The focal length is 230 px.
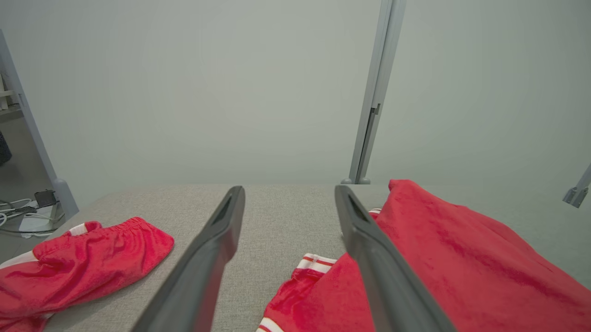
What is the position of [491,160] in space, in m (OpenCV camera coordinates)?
(0.737, -0.054, 0.830)

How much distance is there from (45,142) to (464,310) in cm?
104.4

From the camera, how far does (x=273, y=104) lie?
672mm

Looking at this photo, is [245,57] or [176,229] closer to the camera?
[176,229]

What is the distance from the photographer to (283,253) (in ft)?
0.972

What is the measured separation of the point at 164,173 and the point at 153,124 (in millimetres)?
161

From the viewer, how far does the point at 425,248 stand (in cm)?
28.0

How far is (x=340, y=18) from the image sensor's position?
1.943 ft

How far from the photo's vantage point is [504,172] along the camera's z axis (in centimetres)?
85.6

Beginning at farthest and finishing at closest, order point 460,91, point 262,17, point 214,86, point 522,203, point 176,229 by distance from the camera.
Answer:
point 460,91 → point 214,86 → point 262,17 → point 522,203 → point 176,229

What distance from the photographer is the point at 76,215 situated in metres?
0.376

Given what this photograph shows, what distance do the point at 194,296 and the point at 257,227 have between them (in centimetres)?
28.9

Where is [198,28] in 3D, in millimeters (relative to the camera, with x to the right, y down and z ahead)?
(-245, -373, 566)

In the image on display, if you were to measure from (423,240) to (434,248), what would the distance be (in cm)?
1.5

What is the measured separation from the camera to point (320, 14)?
1.913ft

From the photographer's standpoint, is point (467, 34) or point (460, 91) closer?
point (467, 34)

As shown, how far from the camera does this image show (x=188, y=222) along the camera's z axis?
1.145 feet

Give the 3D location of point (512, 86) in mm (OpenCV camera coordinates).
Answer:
(712, -289, 711)

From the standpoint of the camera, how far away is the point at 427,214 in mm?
318

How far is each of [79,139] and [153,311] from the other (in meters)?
0.867

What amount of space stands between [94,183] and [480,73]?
50.74 inches

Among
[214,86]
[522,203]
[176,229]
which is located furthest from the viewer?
[214,86]

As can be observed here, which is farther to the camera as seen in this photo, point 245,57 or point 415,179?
point 415,179
